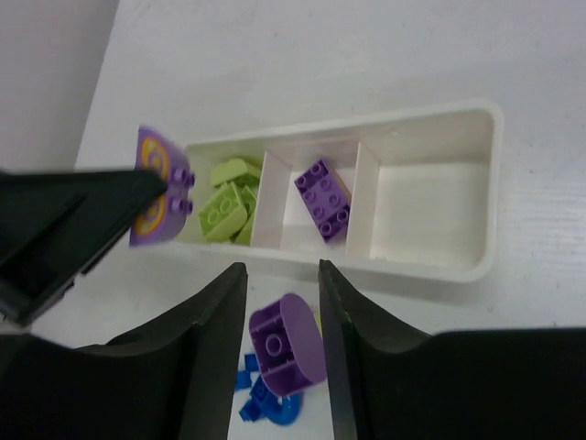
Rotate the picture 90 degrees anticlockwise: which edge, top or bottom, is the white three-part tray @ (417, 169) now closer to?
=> top
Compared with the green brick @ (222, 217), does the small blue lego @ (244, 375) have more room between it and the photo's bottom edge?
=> no
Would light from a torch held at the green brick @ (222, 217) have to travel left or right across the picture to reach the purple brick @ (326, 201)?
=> right
